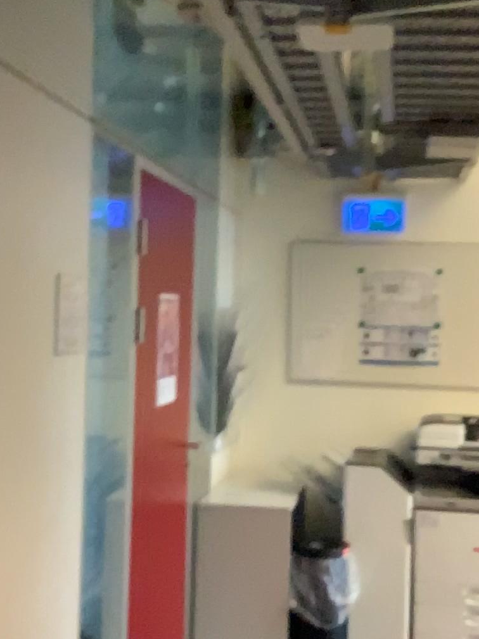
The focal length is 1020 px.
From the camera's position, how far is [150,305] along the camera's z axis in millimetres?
3510

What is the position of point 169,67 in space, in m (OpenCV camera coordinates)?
(-0.33, -1.18, 4.78)

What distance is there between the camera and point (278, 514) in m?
4.51

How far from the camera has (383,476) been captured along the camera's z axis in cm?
481

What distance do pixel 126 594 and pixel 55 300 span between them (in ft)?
3.98

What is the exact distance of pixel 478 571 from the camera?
4536mm

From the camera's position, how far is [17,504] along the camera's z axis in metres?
2.48

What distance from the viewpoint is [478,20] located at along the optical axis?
7.67 ft

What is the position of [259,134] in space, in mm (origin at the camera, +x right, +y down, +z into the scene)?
(86, -799, 4407)

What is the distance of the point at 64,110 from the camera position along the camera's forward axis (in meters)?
2.76

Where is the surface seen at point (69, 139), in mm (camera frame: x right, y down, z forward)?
(-466, -494, 2808)

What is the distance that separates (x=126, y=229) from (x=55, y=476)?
952mm

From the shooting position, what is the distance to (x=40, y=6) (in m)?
2.52

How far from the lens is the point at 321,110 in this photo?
3337 millimetres
